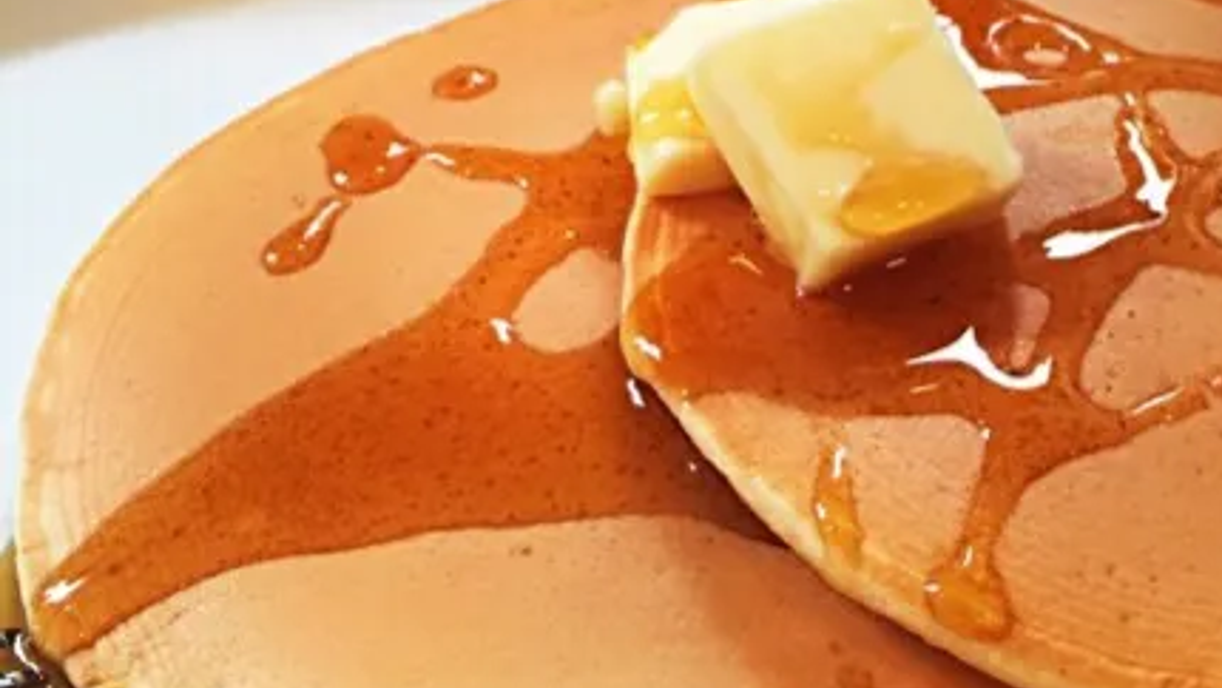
From the look of it, the pancake with syrup near column 478, row 544 is 32 cm from the camera.
